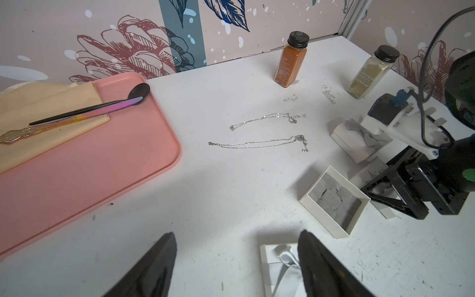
Q: How distant is the ribboned white lid at (280, 265) from the gripper fingertips? Answer in inches. Digits only.
A: 5.4
